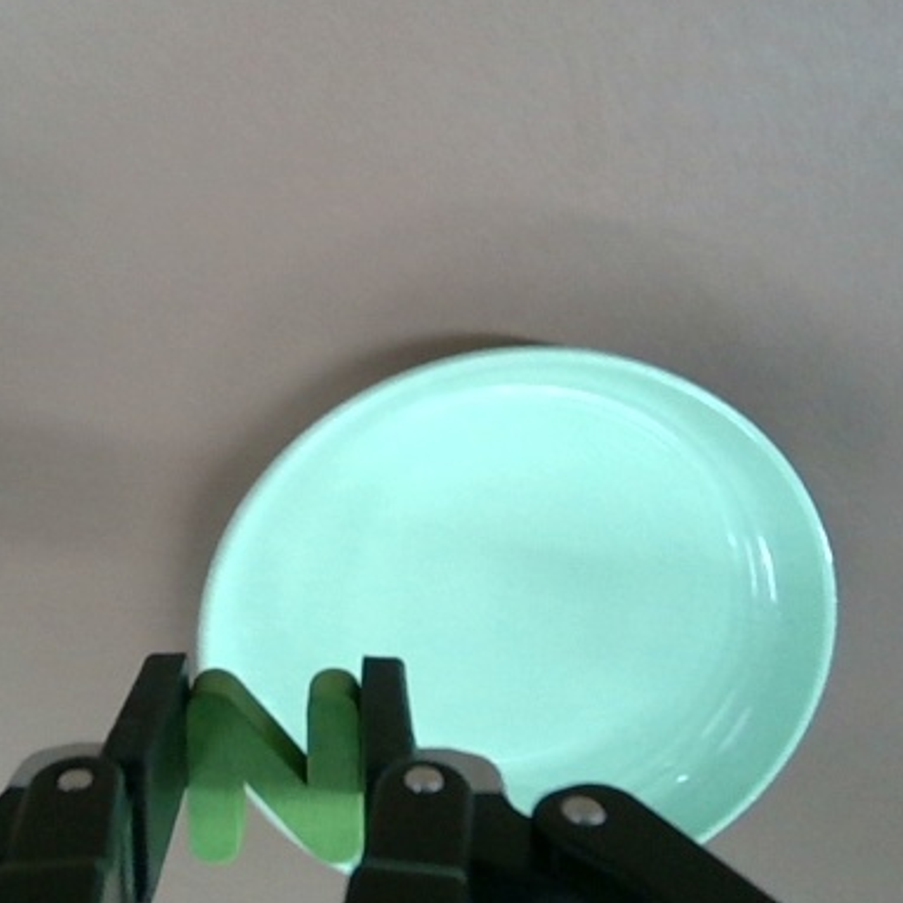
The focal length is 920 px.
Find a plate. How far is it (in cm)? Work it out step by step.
Position in the image: (587, 551)
Edges: (257, 484), (829, 665)
Size in pixels = √((829 − 257)² + (665 − 484)²) = 600 px
True size ≈ 19.1 cm
Depth = focal length × true size / size in pixels = 920 × 19.1 / 600 = 29.3 cm
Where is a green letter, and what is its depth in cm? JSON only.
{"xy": [239, 745], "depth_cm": 14.9}
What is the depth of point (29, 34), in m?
0.258
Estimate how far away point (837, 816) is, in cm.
33.9
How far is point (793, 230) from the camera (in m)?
0.277
